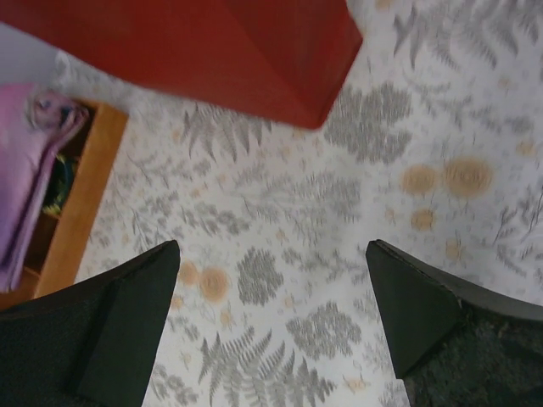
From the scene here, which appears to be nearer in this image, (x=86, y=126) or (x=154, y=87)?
(x=154, y=87)

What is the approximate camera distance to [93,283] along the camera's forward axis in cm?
9.5

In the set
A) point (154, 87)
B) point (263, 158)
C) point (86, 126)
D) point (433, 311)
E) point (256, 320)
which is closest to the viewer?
point (433, 311)

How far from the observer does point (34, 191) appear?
0.454 metres

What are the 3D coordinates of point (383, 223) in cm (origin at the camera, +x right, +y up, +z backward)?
(10.7, -1.6, -32.4)

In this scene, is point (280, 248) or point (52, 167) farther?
point (52, 167)

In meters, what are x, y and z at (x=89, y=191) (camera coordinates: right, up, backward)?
(-0.267, 0.023, -0.476)

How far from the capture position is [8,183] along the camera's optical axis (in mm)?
457

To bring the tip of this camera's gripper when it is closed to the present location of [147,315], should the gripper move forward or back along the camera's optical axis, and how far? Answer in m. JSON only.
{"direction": "back", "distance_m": 0.036}

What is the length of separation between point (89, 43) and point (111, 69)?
83mm

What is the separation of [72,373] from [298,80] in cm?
27.9

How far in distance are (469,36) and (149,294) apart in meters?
0.375

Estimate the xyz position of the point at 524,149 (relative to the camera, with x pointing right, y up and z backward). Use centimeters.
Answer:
(21.9, 5.1, -28.7)

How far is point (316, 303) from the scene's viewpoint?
0.335 meters

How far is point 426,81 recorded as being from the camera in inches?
13.15

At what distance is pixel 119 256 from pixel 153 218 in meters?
0.077

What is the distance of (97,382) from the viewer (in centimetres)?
8.3

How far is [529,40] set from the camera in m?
0.303

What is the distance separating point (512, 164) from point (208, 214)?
319 mm

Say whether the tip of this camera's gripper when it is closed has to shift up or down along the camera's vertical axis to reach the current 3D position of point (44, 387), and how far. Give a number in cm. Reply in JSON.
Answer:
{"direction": "down", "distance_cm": 1.8}

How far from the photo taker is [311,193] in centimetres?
36.1

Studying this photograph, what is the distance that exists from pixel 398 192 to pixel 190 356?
0.294 meters

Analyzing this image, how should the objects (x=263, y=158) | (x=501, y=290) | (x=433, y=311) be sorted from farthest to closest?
(x=263, y=158) > (x=501, y=290) > (x=433, y=311)

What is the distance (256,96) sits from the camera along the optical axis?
334 millimetres

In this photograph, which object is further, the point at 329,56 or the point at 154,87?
the point at 154,87

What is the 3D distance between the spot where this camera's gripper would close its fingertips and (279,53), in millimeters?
180

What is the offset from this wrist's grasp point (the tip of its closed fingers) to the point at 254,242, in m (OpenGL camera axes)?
(-0.021, -0.021, -0.228)
